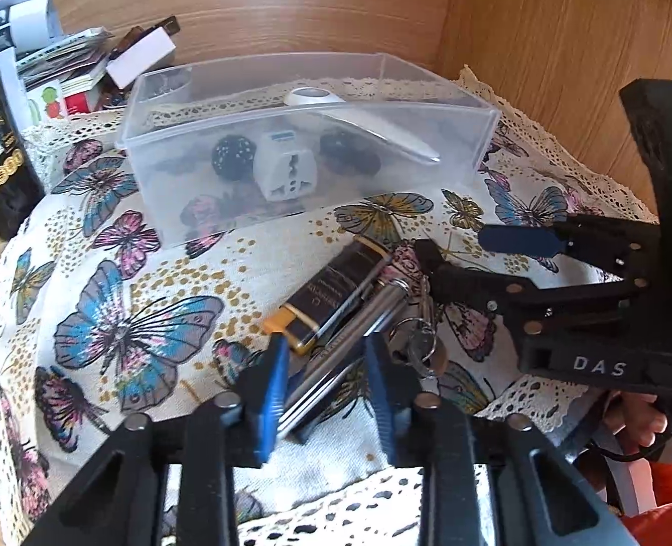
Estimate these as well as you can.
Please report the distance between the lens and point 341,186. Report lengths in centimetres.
18.8 centimetres

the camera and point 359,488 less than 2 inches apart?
No

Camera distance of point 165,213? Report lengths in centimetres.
14.3 centimetres

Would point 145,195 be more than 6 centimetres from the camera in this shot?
Yes

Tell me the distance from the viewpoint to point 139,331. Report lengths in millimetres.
125 millimetres

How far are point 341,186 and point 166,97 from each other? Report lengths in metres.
0.201 metres

